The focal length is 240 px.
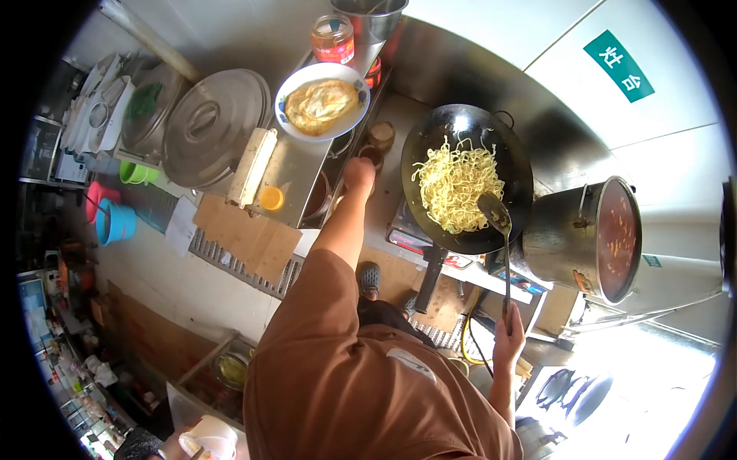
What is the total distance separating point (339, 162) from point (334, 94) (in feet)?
0.796

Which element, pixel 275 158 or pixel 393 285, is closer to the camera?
pixel 275 158

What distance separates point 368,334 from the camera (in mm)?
511

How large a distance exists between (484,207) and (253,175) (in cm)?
46.6

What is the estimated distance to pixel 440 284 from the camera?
1.347m

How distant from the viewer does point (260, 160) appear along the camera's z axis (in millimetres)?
344

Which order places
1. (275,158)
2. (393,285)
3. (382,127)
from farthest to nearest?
(393,285), (382,127), (275,158)

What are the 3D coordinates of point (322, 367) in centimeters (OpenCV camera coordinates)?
(-4.8, 11.7, 18.5)

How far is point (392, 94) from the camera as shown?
2.365 feet

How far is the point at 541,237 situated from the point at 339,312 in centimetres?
64.9

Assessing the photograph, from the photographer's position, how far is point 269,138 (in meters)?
0.339

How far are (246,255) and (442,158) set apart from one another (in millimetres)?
1197

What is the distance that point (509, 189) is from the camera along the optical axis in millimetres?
590

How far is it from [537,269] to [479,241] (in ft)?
0.999

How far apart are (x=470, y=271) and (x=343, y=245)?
581 mm

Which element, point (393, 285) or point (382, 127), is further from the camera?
point (393, 285)

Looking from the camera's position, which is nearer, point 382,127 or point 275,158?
point 275,158

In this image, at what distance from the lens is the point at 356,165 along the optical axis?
0.530 m

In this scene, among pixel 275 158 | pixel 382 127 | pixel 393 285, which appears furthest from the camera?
pixel 393 285

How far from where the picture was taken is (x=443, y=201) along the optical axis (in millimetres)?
595

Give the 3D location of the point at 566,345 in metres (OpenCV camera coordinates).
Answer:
(1.079, 0.618, 0.911)

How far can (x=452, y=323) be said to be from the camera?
1.311 metres

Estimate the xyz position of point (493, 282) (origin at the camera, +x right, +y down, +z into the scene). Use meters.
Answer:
(0.462, 0.182, 0.844)
